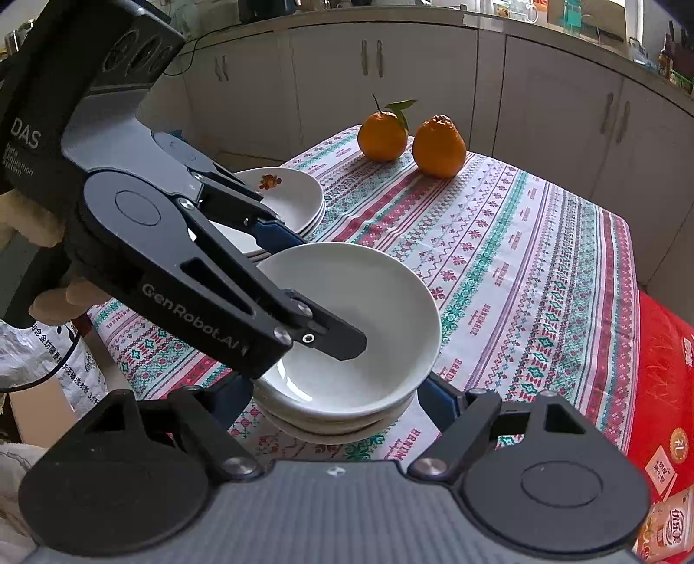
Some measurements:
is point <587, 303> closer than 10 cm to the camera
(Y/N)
N
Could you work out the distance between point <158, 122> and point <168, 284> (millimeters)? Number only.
1886
